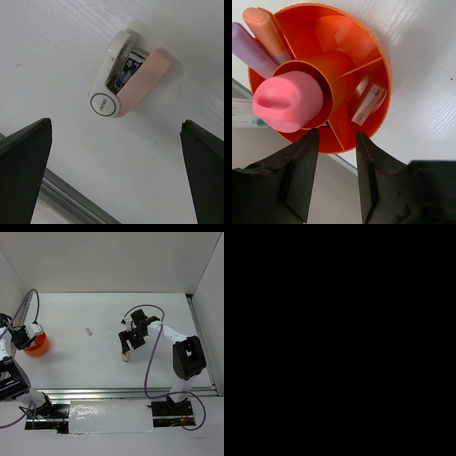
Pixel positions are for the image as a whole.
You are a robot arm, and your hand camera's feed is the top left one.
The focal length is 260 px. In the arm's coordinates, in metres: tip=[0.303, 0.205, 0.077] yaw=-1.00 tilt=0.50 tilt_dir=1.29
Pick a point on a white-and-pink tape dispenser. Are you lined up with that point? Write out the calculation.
White-and-pink tape dispenser: at (126, 84)
Where the gripper would land: (136, 93)
Gap right in the image ≈ -0.008 m
Gap up in the image ≈ 0.006 m
Image right, in the arm's axes = (cos(yaw), sin(yaw)) = (cos(-1.00), sin(-1.00)) = (0.540, -0.841)
Image up, in the arm's axes = (-sin(yaw), cos(yaw)) = (0.841, 0.540)
Move = gap right * image right + gap up * image up = -0.008 * (0.540, -0.841) + 0.006 * (0.841, 0.540) = (0.001, 0.010) m
Goal = tip + move = (0.303, 0.205) + (0.001, 0.010) = (0.304, 0.215) m
Length of the move = sqrt(0.001^2 + 0.010^2) = 0.010 m
Lined up (within 0.02 m)? 0.010 < 0.02, so yes
